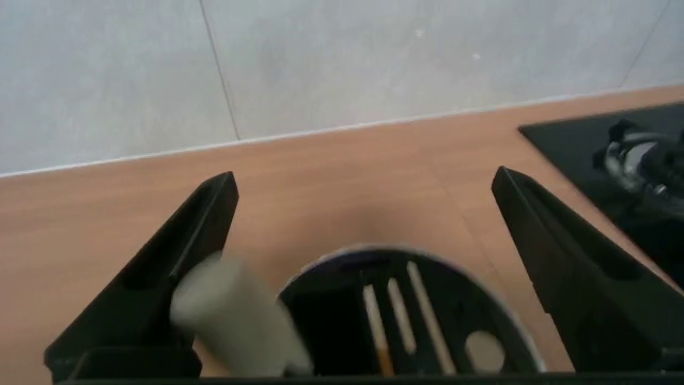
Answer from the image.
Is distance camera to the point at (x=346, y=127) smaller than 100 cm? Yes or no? yes
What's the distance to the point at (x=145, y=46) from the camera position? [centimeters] approximately 52 cm
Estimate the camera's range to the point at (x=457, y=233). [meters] approximately 0.49 m
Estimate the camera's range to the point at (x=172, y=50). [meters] approximately 0.53 m
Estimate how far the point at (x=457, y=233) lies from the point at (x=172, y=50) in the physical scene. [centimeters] approximately 51 cm
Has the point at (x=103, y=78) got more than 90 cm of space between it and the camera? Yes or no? no
